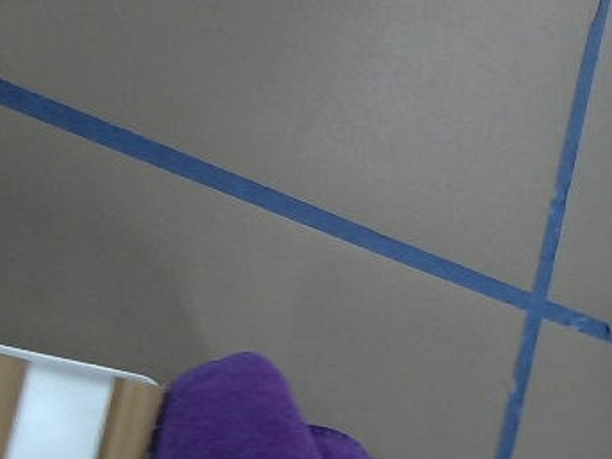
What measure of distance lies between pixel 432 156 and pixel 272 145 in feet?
0.28

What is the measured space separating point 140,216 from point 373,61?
0.455ft

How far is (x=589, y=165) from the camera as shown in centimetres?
45.2

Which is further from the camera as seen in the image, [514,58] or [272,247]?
[514,58]

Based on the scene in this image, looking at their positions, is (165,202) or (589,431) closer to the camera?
(165,202)

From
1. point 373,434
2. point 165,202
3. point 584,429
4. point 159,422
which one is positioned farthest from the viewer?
point 584,429

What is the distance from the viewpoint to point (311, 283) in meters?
0.39

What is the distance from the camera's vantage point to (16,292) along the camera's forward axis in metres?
0.34

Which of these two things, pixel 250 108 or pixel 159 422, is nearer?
pixel 159 422

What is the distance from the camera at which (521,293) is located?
0.43 meters

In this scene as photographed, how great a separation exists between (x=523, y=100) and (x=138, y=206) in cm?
21.3

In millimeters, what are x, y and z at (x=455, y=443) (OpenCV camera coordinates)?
(74, 106, 404)

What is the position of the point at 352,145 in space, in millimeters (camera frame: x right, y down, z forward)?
(22, -40, 400)

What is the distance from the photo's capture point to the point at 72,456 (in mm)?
331

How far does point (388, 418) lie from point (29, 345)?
0.17m

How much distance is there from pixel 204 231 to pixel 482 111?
0.531 ft

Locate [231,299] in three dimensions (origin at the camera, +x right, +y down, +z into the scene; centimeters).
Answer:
(-3.3, 3.1, 37.0)

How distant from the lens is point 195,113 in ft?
1.22

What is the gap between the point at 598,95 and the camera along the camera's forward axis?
0.46 metres

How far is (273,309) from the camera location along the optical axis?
1.236 feet

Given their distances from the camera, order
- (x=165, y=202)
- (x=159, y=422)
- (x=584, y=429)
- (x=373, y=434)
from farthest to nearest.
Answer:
(x=584, y=429)
(x=373, y=434)
(x=165, y=202)
(x=159, y=422)

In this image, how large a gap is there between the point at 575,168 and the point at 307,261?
166 millimetres

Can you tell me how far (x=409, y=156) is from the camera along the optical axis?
0.41 meters
